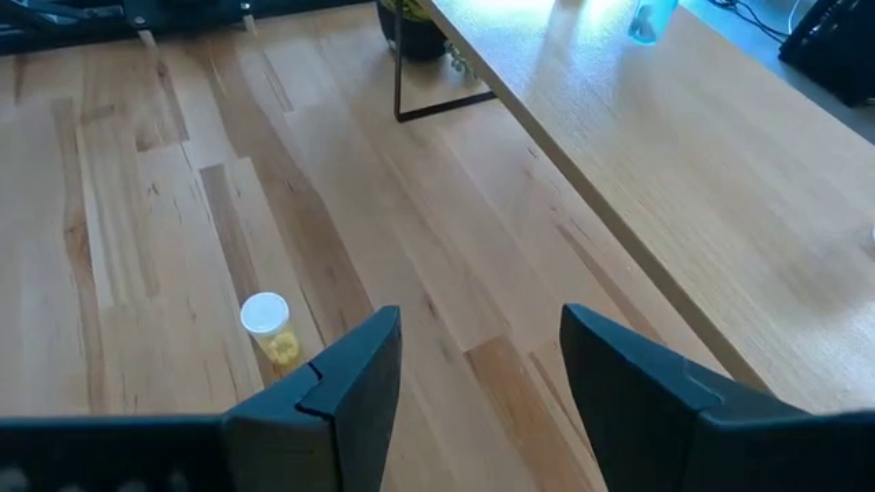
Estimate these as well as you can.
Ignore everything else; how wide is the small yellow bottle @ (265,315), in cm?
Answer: About 2 cm.
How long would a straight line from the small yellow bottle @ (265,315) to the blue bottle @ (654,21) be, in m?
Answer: About 0.31 m.
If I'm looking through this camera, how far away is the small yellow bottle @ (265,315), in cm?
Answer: About 26 cm.
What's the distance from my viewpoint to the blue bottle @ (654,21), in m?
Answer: About 0.29 m.
